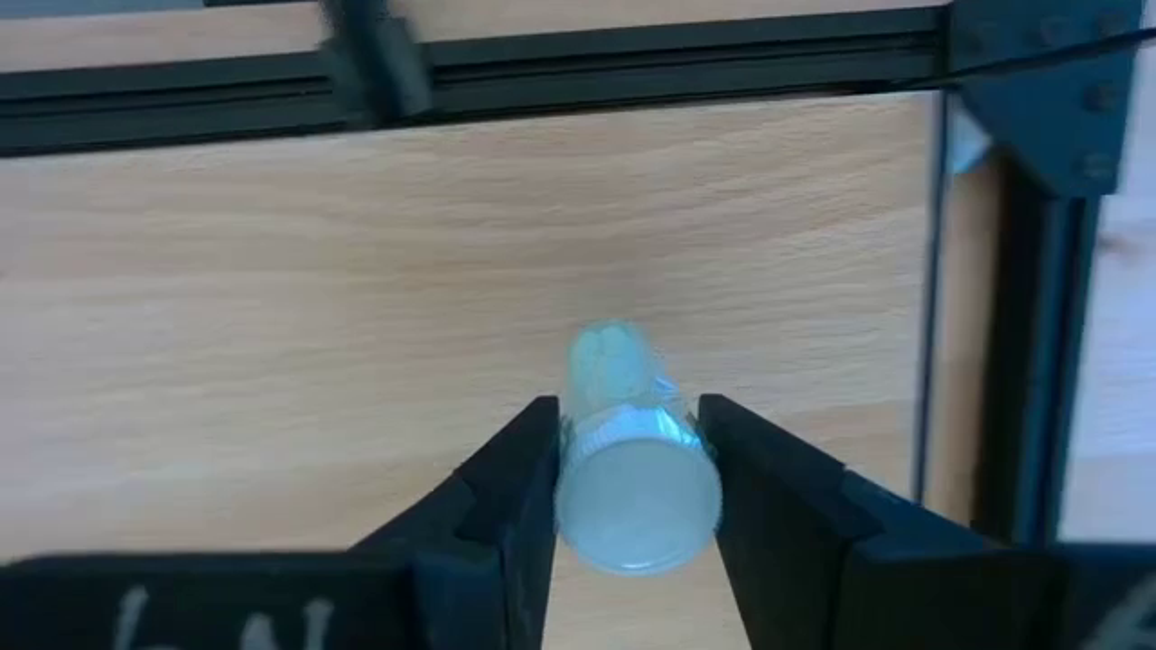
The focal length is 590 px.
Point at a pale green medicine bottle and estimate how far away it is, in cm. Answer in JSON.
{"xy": [622, 459], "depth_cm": 8.7}
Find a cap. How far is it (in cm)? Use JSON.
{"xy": [631, 510], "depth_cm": 8.8}
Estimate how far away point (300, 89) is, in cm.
15.6
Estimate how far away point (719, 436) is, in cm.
9.2
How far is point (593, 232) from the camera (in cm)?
14.7
